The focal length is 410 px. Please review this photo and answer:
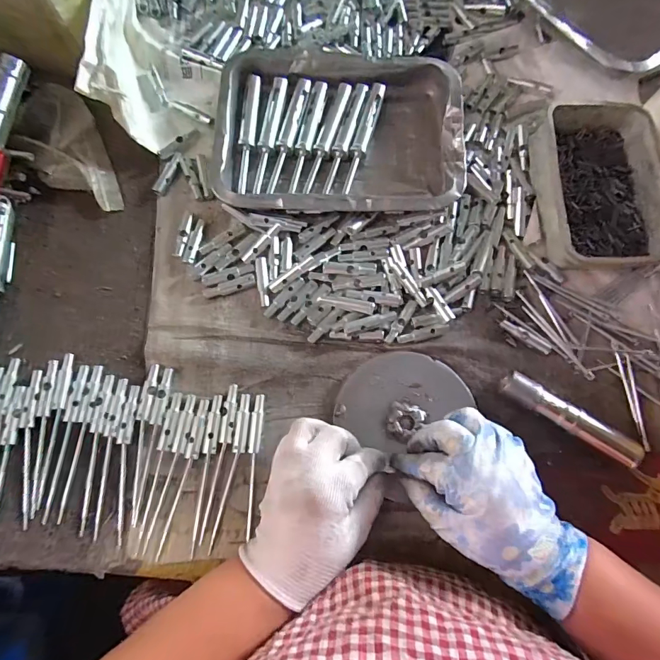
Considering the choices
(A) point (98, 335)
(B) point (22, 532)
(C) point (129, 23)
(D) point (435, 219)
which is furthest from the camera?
(C) point (129, 23)

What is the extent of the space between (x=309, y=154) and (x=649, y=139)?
355 millimetres

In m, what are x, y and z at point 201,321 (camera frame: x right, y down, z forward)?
(-0.123, -0.008, 0.391)

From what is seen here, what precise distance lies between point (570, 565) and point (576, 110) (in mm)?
422

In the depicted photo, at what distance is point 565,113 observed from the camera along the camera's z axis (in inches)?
16.58

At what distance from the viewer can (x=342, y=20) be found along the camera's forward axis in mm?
497

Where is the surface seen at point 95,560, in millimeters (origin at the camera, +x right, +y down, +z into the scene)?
(-186, 183, 324)

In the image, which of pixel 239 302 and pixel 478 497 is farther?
pixel 239 302

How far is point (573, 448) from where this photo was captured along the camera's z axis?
0.359 metres

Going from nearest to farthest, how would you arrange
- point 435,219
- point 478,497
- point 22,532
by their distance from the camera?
point 478,497, point 22,532, point 435,219

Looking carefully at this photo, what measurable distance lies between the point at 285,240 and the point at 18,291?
26.0cm

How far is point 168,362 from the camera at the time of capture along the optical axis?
37.7 centimetres

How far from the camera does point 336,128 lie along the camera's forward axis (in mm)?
444

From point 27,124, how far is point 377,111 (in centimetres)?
37.2

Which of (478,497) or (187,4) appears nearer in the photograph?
(478,497)

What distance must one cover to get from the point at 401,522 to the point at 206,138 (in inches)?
16.86

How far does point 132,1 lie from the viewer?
0.491 m

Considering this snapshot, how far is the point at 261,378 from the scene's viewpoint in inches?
14.67

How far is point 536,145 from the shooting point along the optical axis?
0.426 meters

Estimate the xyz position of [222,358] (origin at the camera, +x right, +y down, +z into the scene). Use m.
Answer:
(-0.098, 0.026, 0.369)

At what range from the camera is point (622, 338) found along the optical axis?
0.396 metres

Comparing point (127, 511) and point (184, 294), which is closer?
point (127, 511)

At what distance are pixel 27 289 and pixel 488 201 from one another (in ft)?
1.537
